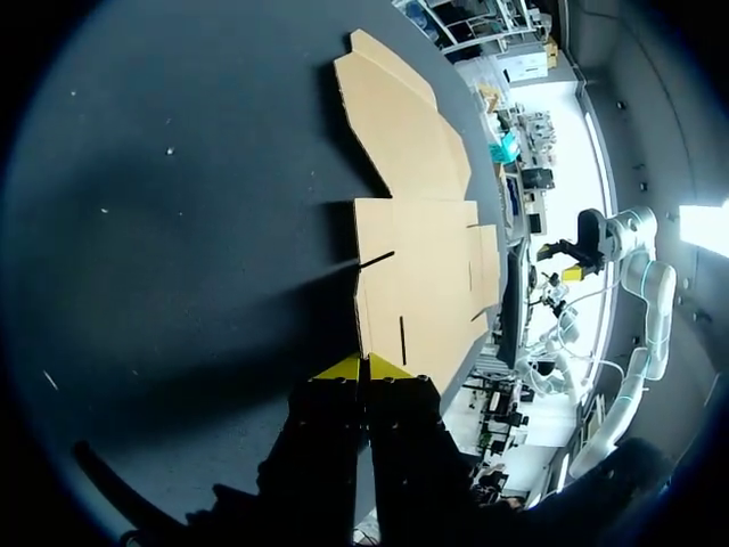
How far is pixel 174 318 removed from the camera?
6.8 cm

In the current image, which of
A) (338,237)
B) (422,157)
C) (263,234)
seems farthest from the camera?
(422,157)

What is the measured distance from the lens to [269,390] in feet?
0.317

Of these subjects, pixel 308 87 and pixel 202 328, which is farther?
pixel 308 87

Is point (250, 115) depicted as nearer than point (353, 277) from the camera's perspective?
Yes

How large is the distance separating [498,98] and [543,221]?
3.637 meters

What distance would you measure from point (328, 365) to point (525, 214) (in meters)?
4.519

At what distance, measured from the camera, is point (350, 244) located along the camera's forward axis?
0.142m

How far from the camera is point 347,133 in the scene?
0.470 feet

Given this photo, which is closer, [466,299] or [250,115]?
[250,115]

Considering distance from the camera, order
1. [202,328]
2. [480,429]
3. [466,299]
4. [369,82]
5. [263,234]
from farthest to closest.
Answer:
[480,429] > [466,299] > [369,82] > [263,234] > [202,328]

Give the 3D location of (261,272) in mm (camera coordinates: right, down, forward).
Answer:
(-46, 2, 99)

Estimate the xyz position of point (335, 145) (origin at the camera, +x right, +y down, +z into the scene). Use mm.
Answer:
(-19, -76, 135)

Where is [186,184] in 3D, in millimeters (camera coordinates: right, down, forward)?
(-72, -33, 72)

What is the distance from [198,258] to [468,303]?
0.994 ft

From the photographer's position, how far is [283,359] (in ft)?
0.343

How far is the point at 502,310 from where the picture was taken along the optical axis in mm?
1224

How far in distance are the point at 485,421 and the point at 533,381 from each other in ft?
13.193

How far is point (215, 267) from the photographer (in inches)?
3.28

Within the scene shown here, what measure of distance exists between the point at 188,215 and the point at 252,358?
66 millimetres

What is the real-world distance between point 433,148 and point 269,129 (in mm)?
192

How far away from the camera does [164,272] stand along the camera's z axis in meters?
0.066

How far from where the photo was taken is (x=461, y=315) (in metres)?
0.274
